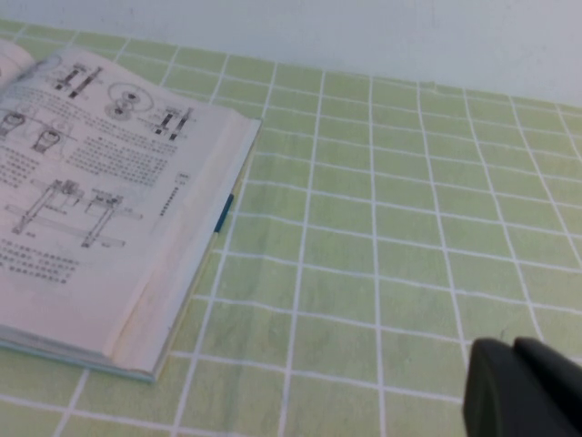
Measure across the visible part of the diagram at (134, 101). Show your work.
True size ≈ 3.3 cm
Opposite edges: (112, 101), (153, 101)
Size in pixels = 153 - 112 = 41 px
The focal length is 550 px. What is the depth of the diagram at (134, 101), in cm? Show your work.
Distance = focal length × true size / size in pixels = 550 × 3.3 / 41 = 44.3 cm
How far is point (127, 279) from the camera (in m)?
0.306
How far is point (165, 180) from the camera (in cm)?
37.7
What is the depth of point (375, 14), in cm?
52.6
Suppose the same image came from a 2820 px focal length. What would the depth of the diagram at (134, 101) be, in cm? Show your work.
Distance = focal length × true size / size in pixels = 2820 × 3.3 / 41 = 227.0 cm
